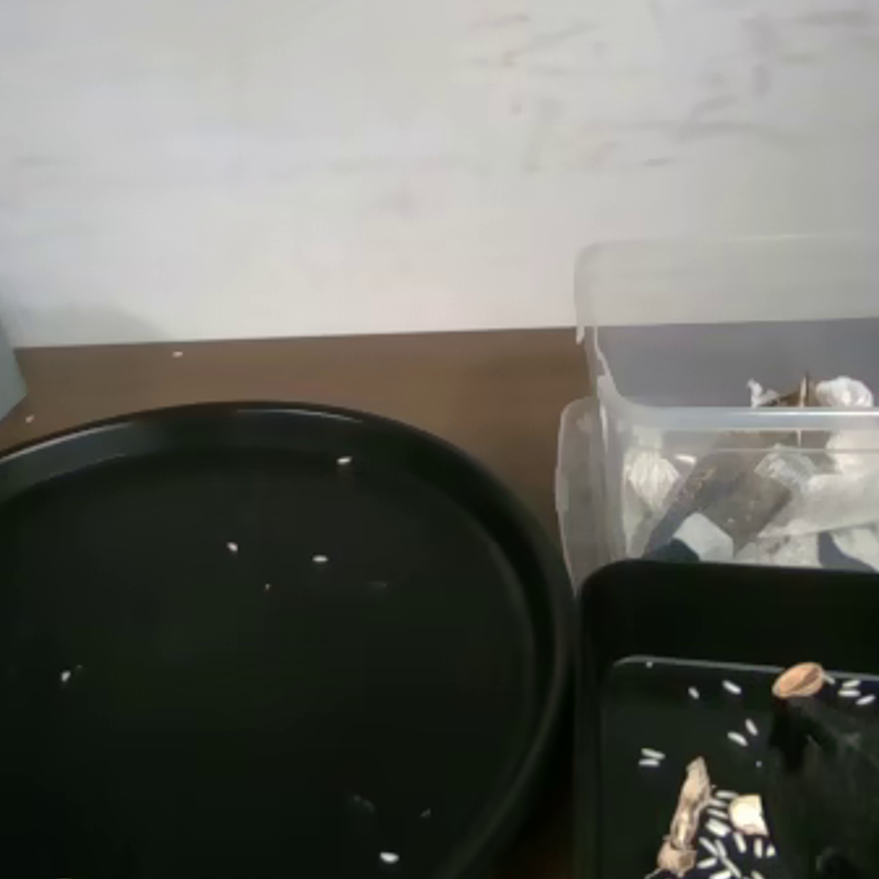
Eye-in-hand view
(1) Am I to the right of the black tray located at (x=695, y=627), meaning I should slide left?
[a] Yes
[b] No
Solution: b
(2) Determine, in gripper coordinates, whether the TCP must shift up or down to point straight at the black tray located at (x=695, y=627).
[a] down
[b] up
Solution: a
